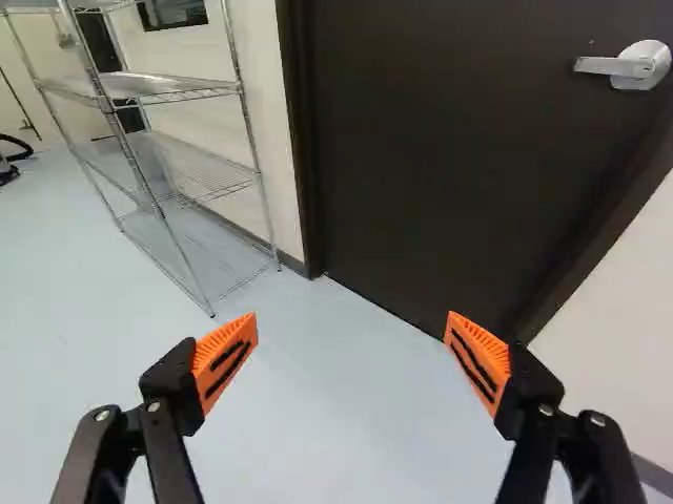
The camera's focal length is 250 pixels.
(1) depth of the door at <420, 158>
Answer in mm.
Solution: I'd estimate 756mm.
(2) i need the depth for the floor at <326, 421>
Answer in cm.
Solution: Roughly 86.2cm.
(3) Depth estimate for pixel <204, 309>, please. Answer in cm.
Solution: Pixel <204, 309> sits about 122.0cm away.
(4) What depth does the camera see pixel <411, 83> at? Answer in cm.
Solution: About 67.4cm from the camera.
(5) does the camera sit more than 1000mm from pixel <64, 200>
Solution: yes
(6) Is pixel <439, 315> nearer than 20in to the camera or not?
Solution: no
